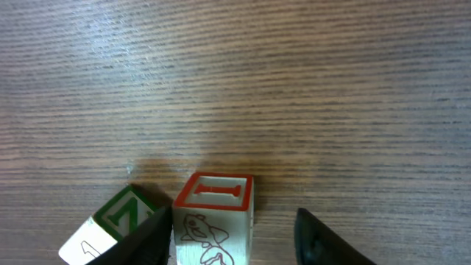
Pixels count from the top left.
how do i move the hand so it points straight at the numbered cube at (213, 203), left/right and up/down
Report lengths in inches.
Left 0.3 inches, up 0.3 inches.

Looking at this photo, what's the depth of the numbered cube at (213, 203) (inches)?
3.6 inches.

